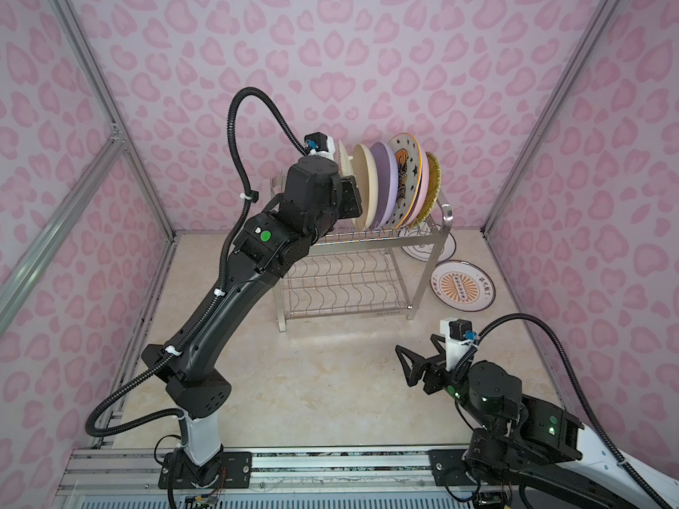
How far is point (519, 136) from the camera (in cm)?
98.7
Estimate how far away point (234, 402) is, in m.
0.845
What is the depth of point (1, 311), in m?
0.563
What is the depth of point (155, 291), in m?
1.101
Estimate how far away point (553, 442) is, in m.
0.485
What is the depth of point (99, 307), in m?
0.891
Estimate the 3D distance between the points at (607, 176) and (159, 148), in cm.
118.0
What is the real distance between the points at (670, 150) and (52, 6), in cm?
128.5
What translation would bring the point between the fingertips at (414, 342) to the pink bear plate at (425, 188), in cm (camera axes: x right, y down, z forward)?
1.3, -31.9, -2.7
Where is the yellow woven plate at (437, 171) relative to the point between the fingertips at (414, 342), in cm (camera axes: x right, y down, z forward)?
4.8, -36.1, -0.3
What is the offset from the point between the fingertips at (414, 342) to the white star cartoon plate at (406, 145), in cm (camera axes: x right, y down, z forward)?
-0.9, -42.5, 2.5
